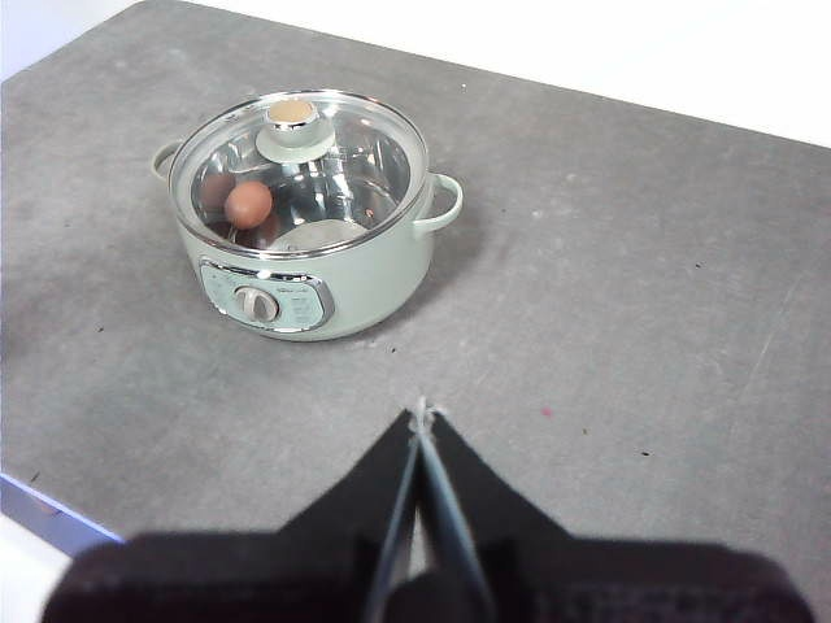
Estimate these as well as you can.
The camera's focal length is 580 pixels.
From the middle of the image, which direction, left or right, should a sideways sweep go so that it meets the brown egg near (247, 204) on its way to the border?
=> left
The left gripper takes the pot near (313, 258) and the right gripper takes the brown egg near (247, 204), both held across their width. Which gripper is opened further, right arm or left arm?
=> left arm
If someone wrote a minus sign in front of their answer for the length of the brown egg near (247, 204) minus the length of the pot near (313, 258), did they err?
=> no
